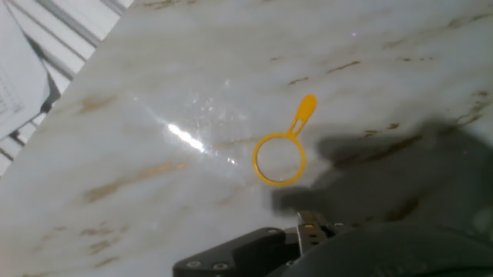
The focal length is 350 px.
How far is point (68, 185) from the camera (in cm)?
39.2
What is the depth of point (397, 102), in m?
0.396
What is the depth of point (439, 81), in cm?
39.6
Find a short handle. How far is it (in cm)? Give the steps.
Location: (309, 103)
Edges: (292, 137), (313, 94)
Apparent span = sqrt((313 - 292)^2 + (137 - 94)^2) = 48 px
Actual span ≈ 5.4 cm
Distance = focal length * actual span / apparent span = 350 * 5.4 / 48 = 39.4 cm
